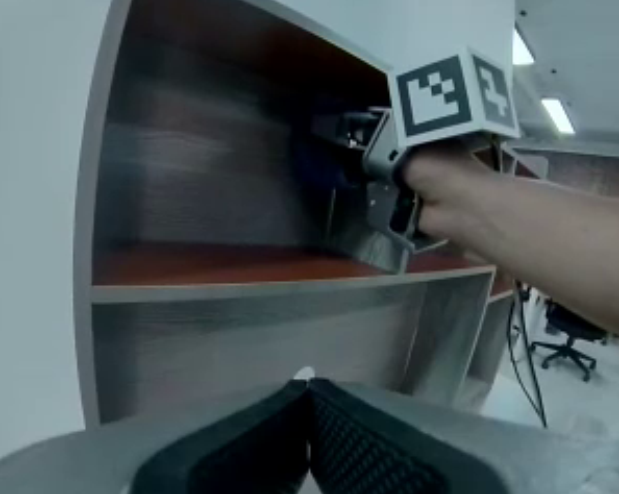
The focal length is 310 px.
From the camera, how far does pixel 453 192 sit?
9.12 inches

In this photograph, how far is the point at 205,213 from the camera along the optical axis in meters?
0.346

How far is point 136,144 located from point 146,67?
3.12 inches

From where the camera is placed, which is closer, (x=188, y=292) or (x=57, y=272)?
(x=188, y=292)

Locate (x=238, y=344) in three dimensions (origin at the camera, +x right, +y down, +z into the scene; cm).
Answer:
(-9.6, 13.4, 41.5)

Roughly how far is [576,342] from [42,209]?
13.166 ft

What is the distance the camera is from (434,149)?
23.4cm

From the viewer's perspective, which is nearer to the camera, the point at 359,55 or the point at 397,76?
the point at 397,76

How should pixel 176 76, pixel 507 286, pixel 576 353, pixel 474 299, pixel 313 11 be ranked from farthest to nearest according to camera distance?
pixel 576 353, pixel 507 286, pixel 474 299, pixel 313 11, pixel 176 76

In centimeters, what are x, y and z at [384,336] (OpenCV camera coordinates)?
(15.3, 18.6, 62.6)

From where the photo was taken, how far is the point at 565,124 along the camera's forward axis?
3320 mm

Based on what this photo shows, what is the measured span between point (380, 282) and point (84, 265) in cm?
28.0

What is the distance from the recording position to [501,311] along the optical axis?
0.762 metres

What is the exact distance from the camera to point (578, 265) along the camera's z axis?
0.560 feet

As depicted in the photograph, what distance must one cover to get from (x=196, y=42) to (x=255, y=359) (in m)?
0.402

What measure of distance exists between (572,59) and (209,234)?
406.5 centimetres

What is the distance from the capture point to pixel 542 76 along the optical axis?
9.662 feet

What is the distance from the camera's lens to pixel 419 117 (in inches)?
8.57

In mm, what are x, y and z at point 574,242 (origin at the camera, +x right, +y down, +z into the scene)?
(175, -1, 172)

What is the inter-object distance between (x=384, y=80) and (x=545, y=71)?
162.83 inches

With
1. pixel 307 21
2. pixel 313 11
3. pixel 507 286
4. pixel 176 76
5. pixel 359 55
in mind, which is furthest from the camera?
pixel 507 286

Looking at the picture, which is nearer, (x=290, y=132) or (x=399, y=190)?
(x=399, y=190)

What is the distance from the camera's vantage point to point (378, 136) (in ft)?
0.815
